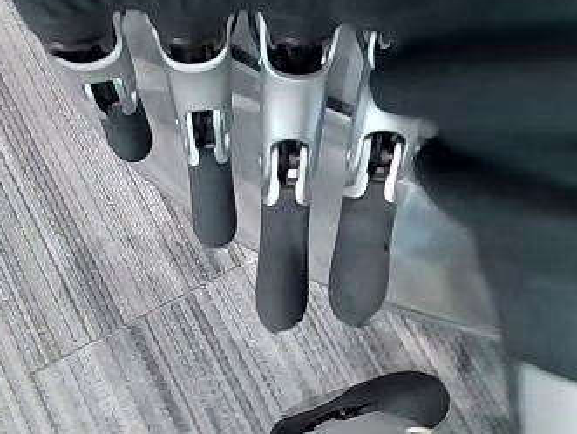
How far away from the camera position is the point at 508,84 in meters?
0.064

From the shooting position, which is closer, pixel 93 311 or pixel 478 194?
pixel 478 194

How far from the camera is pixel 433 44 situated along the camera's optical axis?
0.072 metres

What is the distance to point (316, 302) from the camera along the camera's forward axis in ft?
1.845

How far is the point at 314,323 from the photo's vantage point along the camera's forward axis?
1.830 ft

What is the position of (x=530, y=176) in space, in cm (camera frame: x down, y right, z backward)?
(-0.5, 2.9, -6.9)

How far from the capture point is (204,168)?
165 millimetres

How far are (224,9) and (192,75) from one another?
0.048 meters

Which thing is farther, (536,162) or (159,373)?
(159,373)

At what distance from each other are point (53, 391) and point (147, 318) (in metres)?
0.117

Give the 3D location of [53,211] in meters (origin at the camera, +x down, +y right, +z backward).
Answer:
(-0.006, -0.251, -0.569)

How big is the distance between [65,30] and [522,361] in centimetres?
10.0

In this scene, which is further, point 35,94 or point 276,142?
point 35,94

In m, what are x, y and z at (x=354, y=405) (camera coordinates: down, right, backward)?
(0.185, 0.064, -0.533)

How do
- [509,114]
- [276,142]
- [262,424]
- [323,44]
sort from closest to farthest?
[509,114], [323,44], [276,142], [262,424]

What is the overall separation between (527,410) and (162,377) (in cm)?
49.3

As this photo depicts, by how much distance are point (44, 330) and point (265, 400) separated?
23.6 cm

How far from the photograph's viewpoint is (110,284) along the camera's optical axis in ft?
1.819

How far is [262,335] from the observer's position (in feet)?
1.809

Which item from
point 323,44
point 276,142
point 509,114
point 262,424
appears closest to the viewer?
point 509,114

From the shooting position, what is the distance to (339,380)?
0.546 metres

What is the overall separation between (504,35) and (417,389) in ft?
1.731

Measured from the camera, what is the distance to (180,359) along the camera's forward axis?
1.775ft
